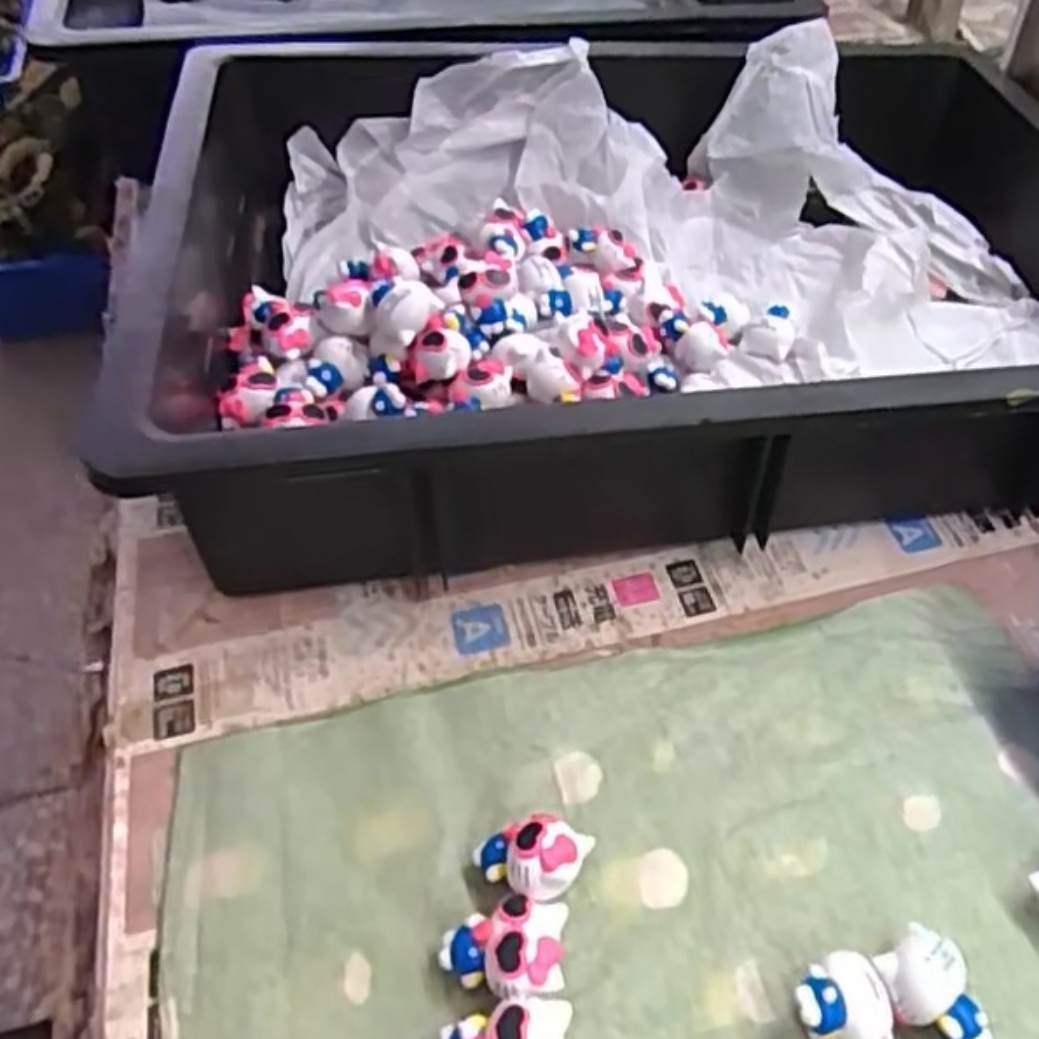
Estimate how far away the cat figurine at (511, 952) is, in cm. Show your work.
Endpoints: (437, 951), (563, 950)
Physical size ≈ 3.6 cm
Apparent size = √((563 − 437)² + (951 − 950)²) = 126 px
Focal length ≈ 1010 px
Depth = focal length × physical size ÷ apparent size = 1010 × 3.6 ÷ 126 = 28.9 cm
